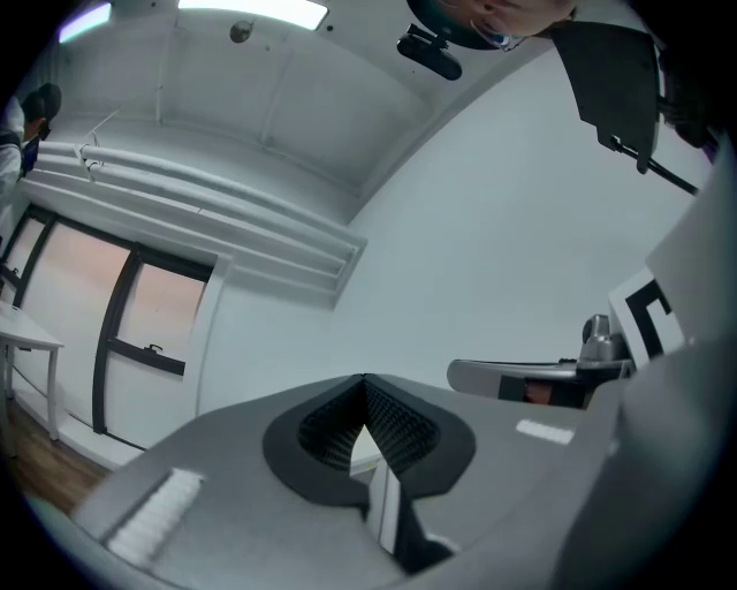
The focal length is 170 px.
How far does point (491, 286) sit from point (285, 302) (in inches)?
54.06

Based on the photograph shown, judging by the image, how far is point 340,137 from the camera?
1515mm

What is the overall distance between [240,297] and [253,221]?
0.578 meters

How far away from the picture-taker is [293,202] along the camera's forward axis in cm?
149.9

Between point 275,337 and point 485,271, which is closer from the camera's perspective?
point 485,271

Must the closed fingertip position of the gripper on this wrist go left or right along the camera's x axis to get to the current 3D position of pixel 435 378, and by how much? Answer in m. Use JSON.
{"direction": "right", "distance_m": 0.253}

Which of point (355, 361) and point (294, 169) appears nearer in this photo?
point (355, 361)

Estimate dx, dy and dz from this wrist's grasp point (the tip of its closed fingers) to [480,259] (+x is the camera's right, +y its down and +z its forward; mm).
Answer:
(412, -181, 463)

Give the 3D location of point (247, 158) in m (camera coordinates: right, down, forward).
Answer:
(-1.237, -1.397, 1.296)

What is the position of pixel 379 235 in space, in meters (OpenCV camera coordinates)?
(0.086, -0.432, 1.237)

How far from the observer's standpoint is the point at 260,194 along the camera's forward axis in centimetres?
90.2

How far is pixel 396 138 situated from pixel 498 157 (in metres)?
1.458

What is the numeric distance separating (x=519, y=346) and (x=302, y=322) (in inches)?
54.76

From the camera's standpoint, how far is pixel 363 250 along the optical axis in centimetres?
137.0

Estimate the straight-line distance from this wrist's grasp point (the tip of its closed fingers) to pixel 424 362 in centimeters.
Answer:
64.3

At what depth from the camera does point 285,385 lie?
1.158 metres

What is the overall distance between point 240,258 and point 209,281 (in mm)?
308

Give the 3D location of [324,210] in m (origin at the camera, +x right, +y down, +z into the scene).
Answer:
(-0.456, -0.883, 1.693)

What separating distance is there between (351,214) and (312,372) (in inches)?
66.88

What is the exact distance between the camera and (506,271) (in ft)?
1.585

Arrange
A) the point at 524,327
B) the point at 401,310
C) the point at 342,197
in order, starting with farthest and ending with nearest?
1. the point at 342,197
2. the point at 401,310
3. the point at 524,327

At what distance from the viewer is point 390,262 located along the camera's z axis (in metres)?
1.040

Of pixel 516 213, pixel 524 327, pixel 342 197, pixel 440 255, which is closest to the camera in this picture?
pixel 524 327

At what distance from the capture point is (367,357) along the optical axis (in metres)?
0.967

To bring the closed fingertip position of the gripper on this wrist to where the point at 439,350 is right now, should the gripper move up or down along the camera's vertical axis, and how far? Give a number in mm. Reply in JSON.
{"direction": "down", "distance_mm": 166}

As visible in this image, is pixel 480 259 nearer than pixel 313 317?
Yes

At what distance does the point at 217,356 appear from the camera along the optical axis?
944mm
